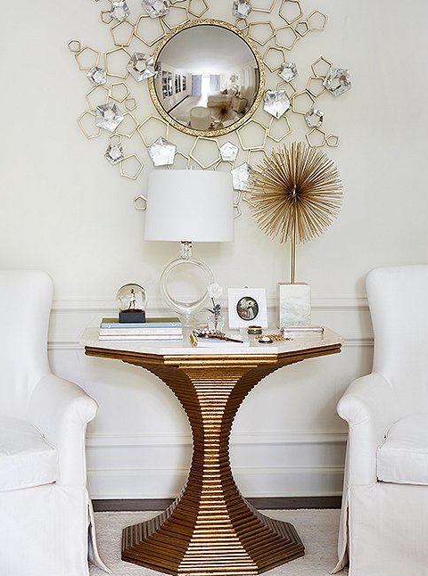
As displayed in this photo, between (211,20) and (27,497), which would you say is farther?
(211,20)

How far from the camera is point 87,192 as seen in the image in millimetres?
3200

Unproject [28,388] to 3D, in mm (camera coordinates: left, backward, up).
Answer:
(654, -2837, -355)

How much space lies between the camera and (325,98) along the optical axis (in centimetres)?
322

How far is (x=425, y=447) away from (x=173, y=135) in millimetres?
1552

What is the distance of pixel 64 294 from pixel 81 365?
29 cm

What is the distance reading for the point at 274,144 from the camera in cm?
322

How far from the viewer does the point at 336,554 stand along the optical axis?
2713 millimetres

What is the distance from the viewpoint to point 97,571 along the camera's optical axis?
2592 mm

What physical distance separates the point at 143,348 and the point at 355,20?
64.6 inches

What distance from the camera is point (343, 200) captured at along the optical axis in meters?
3.24

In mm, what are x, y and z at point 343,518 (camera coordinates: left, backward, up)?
(-411, -2544, -730)

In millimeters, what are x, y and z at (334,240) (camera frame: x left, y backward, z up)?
(-491, -3256, 194)

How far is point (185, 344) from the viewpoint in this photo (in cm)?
256

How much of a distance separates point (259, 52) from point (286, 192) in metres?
0.65

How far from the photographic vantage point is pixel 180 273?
320 cm

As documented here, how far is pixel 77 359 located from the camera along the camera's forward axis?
3.23 m

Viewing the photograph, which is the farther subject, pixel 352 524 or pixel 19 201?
pixel 19 201

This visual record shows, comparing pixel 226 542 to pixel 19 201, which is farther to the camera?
pixel 19 201

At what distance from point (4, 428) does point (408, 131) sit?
1.94 meters

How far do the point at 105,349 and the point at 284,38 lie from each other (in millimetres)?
1489
